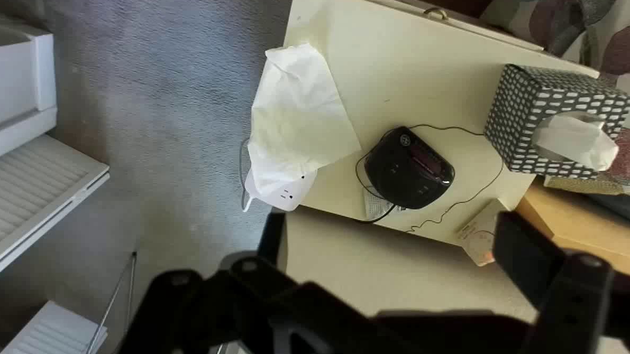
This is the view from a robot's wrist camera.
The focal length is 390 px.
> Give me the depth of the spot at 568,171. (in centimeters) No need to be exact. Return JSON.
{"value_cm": 49}
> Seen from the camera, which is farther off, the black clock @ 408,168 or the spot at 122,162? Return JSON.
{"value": "spot at 122,162"}
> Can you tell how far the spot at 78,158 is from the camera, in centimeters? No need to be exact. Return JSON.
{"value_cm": 153}
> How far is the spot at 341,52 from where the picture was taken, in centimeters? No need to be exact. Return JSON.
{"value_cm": 56}
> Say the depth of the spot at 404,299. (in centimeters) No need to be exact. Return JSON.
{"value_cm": 61}
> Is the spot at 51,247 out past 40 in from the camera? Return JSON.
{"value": true}
